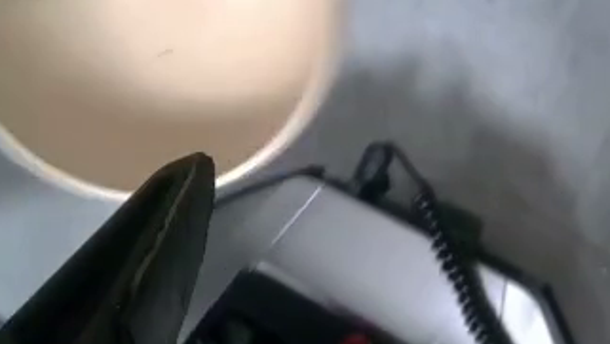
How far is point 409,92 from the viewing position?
29.47 inches

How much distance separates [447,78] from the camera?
0.725 meters

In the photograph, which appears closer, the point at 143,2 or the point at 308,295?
the point at 143,2

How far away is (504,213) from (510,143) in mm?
81

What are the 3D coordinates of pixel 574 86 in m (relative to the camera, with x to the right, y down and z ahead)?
(0.300, -0.097, 0.659)

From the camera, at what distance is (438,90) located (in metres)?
0.732

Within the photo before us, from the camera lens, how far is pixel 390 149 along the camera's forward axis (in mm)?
737

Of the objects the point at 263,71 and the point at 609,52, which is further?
the point at 609,52

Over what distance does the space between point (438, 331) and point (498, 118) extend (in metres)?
0.268

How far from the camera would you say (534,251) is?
0.671 metres

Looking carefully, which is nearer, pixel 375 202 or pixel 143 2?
pixel 143 2

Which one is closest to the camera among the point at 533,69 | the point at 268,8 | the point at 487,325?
the point at 268,8

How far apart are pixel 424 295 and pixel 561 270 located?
196mm

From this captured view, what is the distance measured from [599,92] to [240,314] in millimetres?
452

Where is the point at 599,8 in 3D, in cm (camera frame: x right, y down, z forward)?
(32.1, -18.0, 64.2)

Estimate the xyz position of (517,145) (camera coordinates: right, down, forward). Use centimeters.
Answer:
(24.3, -3.1, 68.6)

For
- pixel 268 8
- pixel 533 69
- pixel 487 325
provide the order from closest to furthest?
pixel 268 8, pixel 487 325, pixel 533 69

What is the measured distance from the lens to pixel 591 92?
0.650m

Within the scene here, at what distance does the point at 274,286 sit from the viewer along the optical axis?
63.7cm

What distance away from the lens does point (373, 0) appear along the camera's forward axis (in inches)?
30.17

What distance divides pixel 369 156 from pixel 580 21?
286mm

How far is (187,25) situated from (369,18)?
0.513 metres

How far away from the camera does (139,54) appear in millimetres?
297
